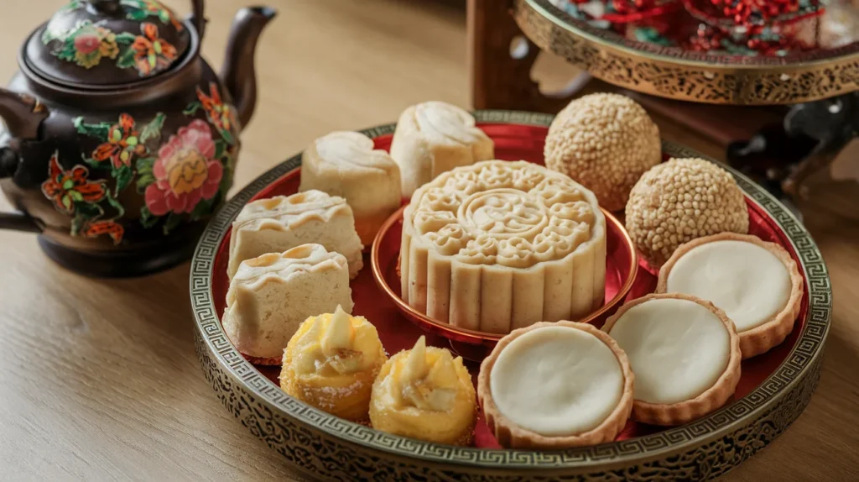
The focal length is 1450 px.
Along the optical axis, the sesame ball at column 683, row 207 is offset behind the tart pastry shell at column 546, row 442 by 9.7 centimetres.
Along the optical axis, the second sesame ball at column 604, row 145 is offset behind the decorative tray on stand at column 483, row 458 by 13.3 centimetres.
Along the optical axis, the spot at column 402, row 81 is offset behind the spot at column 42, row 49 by 23.5 centimetres.
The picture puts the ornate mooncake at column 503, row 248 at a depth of 60.2 centimetres.
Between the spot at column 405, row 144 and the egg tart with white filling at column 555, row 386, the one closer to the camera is the egg tart with white filling at column 555, row 386.
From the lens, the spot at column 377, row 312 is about 64.6 centimetres away.
